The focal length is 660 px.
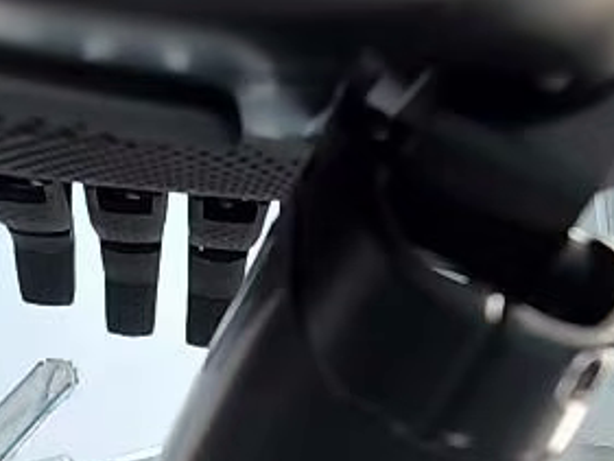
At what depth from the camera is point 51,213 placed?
0.431 feet

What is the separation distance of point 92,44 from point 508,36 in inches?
1.17

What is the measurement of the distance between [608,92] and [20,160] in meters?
0.058

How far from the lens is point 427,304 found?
50 mm

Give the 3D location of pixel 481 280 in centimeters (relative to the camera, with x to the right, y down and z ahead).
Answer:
(1.4, 0.4, 5.5)

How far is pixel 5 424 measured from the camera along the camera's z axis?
0.294m

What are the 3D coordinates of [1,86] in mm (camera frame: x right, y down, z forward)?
(-25, -11, 55)

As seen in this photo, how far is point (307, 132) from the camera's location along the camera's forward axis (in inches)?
2.35

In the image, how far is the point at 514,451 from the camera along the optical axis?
5.3cm

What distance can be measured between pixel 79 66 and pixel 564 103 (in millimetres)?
37

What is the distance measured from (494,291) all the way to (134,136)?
1.39 inches

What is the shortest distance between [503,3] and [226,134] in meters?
0.024

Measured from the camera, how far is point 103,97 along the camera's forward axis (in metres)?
0.056

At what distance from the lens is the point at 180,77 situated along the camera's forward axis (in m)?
0.054

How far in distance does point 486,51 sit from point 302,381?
2.8 cm

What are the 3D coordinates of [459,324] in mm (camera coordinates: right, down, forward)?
(11, 7, 50)

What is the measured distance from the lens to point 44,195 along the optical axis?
0.120 m

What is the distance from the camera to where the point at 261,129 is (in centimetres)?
5.9
